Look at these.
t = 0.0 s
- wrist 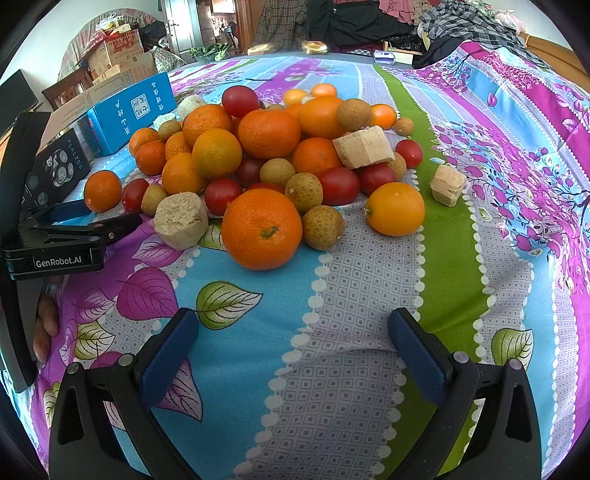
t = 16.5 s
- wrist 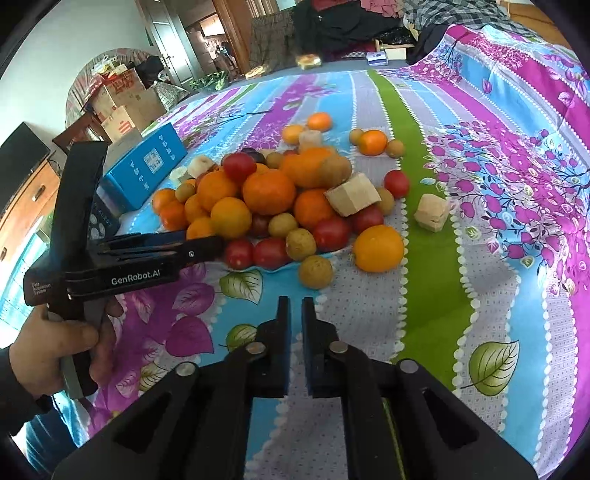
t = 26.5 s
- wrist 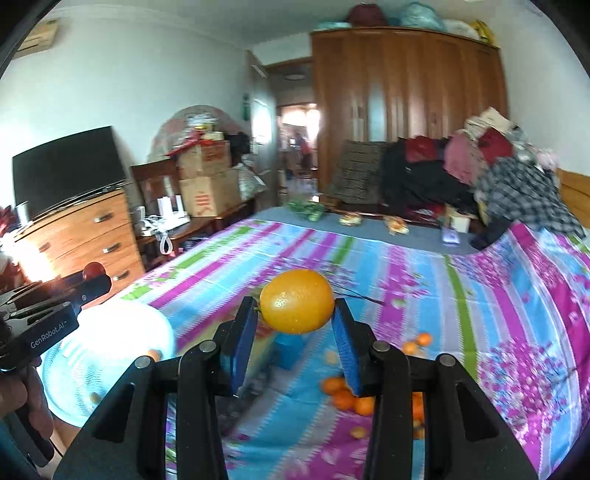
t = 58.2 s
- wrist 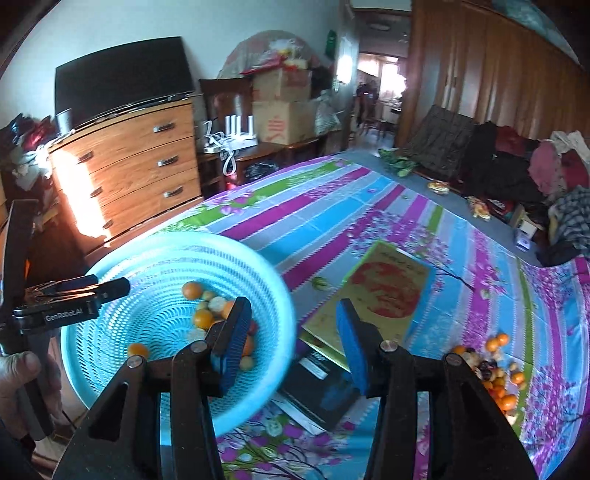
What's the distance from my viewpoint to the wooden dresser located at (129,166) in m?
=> The depth is 0.817m.
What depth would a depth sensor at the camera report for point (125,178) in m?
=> I'd say 0.830m.
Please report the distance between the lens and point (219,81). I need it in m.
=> I'd say 1.227m.
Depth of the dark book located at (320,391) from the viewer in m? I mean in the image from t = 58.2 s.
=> I'd estimate 0.225m.
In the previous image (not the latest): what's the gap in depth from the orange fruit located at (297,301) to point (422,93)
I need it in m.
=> About 1.314m further away.
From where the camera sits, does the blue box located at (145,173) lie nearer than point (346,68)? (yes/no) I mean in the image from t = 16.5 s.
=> yes
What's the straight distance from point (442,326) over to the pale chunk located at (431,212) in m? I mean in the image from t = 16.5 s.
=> Somewhere around 0.087m.
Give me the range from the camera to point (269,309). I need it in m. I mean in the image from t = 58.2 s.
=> Looks like 0.322m.
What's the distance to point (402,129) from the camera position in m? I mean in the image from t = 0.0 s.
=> Looks like 0.212m.
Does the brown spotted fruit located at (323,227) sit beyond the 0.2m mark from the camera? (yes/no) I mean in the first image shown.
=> no
